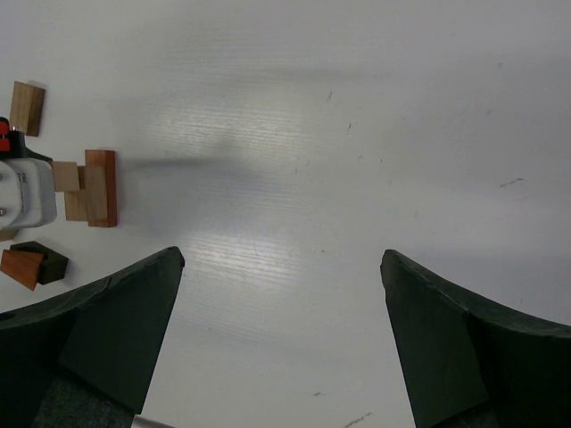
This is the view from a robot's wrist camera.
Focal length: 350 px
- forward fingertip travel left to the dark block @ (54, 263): 14.1 cm
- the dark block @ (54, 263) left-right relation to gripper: left
